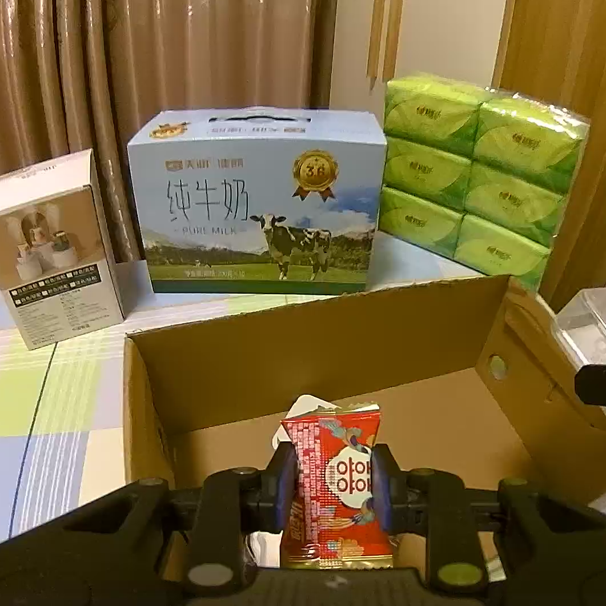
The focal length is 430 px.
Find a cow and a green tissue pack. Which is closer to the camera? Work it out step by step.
Cow: at (282, 240), depth ≈ 46.7 cm
Green tissue pack: at (428, 173), depth ≈ 53.9 cm
Depths: 46.7 < 53.9
Closer: cow
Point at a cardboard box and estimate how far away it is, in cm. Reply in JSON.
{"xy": [40, 222], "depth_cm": 33.2}
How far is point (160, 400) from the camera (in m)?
0.326
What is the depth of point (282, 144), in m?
0.387
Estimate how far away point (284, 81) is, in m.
1.114
